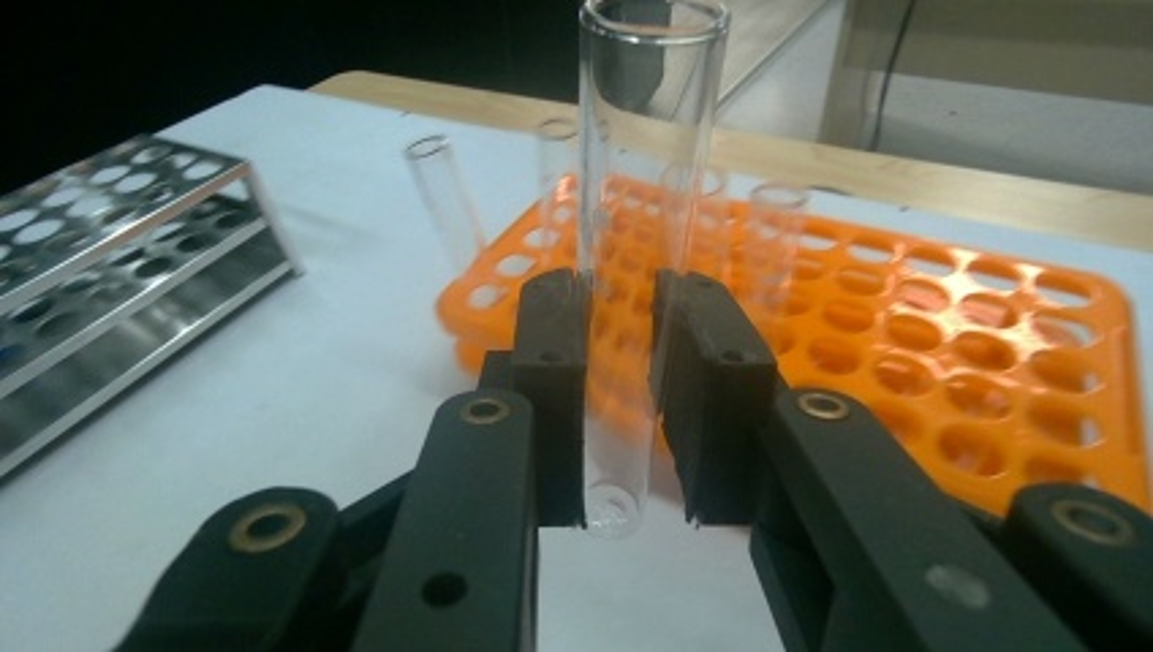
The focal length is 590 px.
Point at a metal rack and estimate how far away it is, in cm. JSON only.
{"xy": [121, 224], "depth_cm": 26.9}
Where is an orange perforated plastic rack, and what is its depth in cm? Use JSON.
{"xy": [974, 340], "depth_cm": 20.9}
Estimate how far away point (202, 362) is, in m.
0.303
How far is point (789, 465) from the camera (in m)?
0.068
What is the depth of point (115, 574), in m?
0.222
